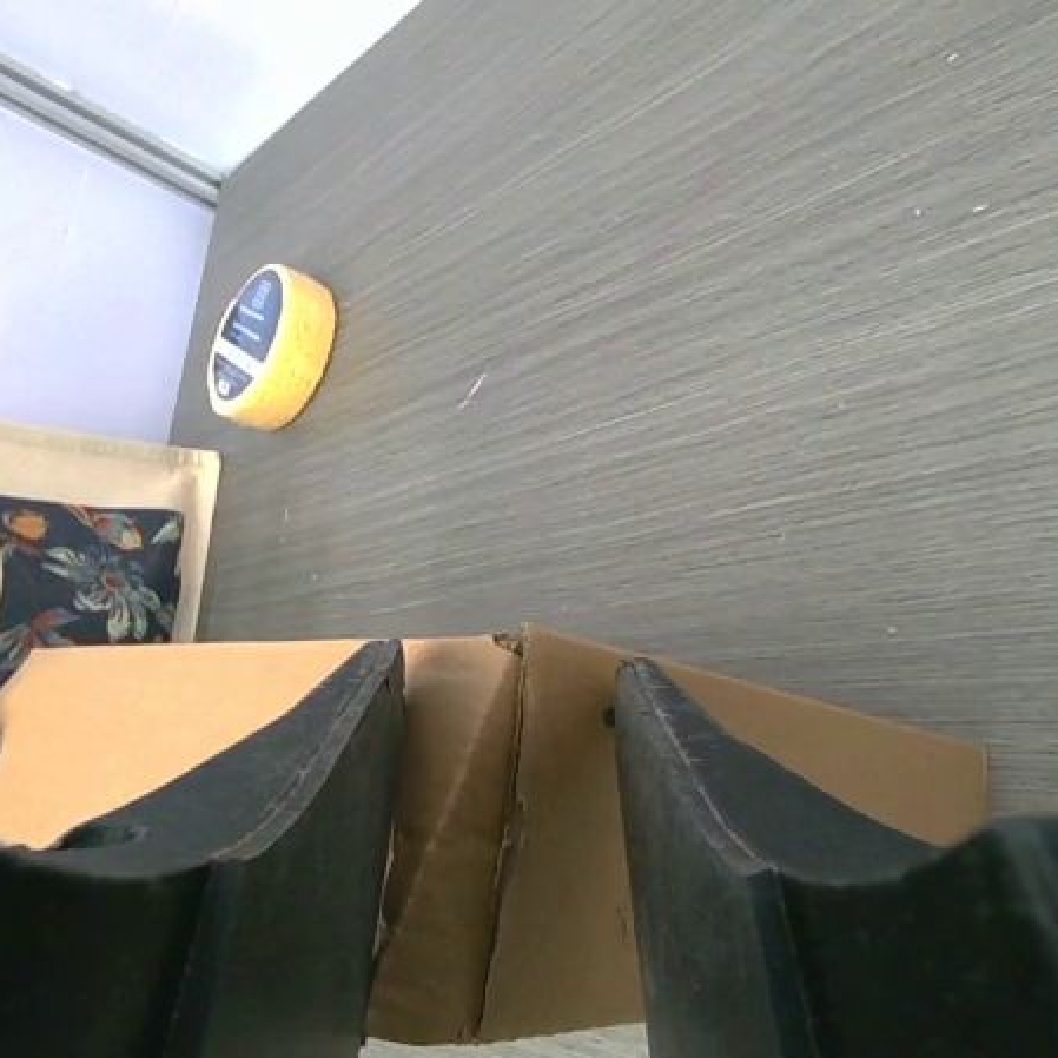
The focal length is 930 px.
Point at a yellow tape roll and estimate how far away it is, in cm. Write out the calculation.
Location: (272, 347)
Opposite edges: (236, 420), (308, 276)
Size in the image = √((308 − 236)² + (420 − 276)²) = 161 px
True size ≈ 10.6 cm
Distance = focal length × true size / size in the image = 930 × 10.6 / 161 = 61.2 cm
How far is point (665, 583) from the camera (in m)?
0.357
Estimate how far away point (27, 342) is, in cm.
79.1
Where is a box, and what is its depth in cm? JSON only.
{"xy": [507, 896], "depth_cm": 13.8}
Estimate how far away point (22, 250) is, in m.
0.794
